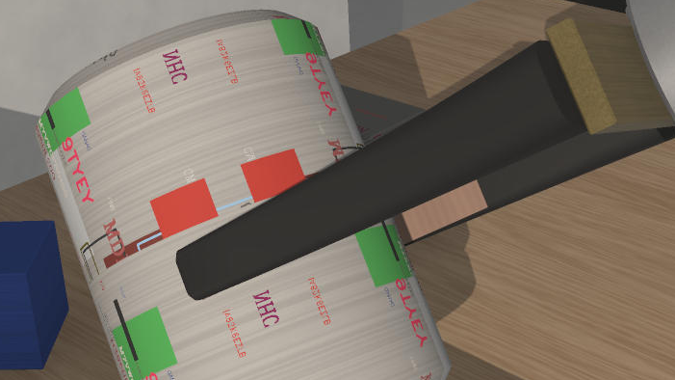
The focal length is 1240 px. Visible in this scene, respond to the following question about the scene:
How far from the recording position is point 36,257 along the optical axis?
600 mm

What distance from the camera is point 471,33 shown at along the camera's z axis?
3.332 ft

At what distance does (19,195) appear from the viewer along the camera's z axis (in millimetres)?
786

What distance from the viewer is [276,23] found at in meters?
0.34

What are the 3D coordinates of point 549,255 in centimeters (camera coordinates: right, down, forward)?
(11.6, 3.6, 68.6)

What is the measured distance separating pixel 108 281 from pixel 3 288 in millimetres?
274

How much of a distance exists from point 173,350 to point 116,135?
0.191 feet

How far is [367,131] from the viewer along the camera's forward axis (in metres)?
0.67

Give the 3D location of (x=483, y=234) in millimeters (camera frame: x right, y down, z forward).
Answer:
(83, 26, 710)

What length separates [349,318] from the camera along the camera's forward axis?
0.32 meters

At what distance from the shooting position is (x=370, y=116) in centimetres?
68.5

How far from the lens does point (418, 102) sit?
0.89 meters

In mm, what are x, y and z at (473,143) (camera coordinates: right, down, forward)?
(27, -9, 250)

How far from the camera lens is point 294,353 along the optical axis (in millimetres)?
313
